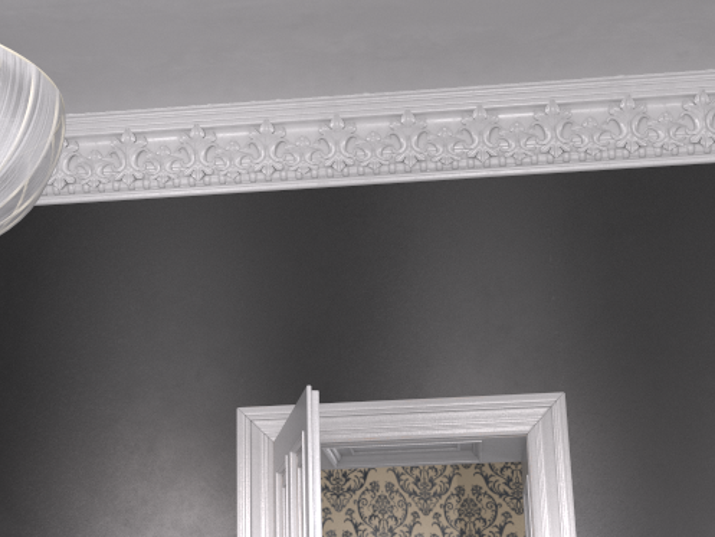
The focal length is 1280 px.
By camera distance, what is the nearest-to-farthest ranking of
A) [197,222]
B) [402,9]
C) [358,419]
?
1. [402,9]
2. [358,419]
3. [197,222]

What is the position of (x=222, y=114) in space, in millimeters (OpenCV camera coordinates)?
(-614, -697, 5793)

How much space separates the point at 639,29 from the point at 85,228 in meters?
2.57

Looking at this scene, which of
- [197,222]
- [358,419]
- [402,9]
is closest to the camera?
[402,9]

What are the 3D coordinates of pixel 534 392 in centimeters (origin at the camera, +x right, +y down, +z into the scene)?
(74, 52, 537)

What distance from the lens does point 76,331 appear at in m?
5.64

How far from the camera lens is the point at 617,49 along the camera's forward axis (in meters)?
5.40

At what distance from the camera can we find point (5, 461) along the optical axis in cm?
549

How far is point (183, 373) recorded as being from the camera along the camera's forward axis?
18.2 ft

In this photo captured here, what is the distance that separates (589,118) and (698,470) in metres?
1.59

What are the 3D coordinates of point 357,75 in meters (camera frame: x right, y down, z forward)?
(0.00, -0.84, 5.55)

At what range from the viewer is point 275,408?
5.43m

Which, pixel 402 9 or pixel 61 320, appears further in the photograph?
pixel 61 320

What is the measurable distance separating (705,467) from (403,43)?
2.13 meters

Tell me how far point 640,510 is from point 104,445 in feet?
7.46

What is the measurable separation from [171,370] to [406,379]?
3.36 feet

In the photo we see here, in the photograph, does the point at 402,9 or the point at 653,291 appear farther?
the point at 653,291

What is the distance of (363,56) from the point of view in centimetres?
539

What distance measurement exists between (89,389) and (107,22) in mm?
1594

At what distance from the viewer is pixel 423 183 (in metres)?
5.71

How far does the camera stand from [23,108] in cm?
251

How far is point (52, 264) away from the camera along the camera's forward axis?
18.9 ft

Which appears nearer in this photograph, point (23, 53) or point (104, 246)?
point (23, 53)
